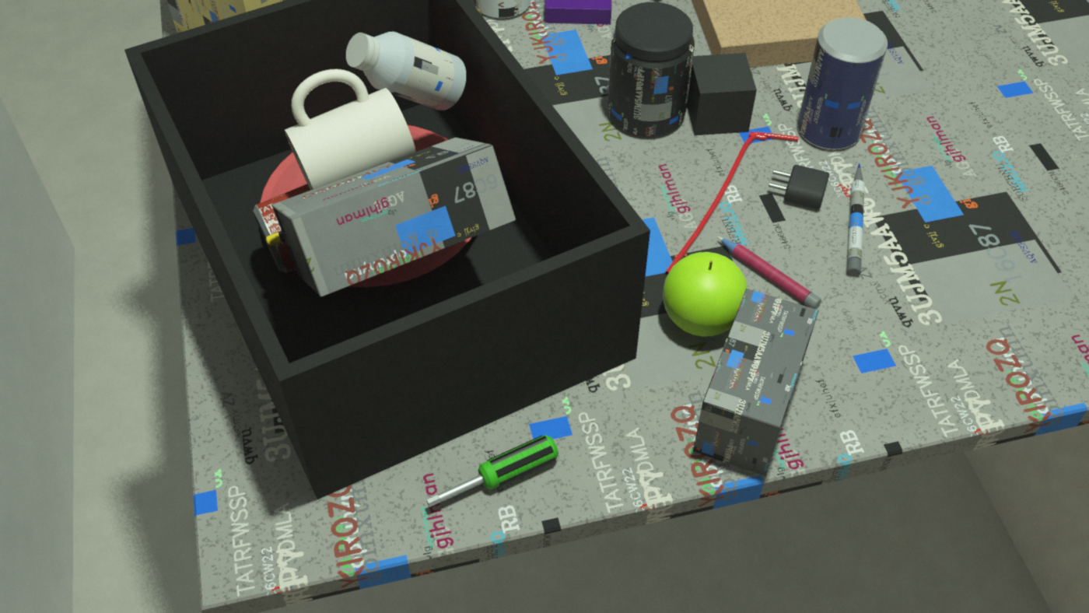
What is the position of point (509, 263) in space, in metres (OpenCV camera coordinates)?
(-0.033, -0.041, 1.078)

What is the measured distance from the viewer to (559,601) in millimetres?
1687

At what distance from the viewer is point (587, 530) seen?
36.49 inches

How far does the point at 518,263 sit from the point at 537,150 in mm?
121

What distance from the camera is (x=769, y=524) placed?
176.5 cm

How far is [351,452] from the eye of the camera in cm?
90.1

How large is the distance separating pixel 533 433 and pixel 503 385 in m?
0.06

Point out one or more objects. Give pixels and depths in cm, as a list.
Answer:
- box [754, 381]: 90.7 cm
- charger [803, 186]: 111.4 cm

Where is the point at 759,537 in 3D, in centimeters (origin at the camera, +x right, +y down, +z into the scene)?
(32.9, 35.3, 175.2)

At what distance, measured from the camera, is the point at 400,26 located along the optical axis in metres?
1.12

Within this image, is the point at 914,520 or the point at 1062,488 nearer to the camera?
the point at 1062,488

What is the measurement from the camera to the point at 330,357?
2.644 feet

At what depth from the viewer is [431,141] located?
1.16 metres

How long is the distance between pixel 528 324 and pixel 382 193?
15.2 centimetres

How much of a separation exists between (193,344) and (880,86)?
75.9cm

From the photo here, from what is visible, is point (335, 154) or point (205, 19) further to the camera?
point (205, 19)

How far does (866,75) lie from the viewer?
1096 mm

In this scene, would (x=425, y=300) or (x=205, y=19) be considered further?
(x=205, y=19)
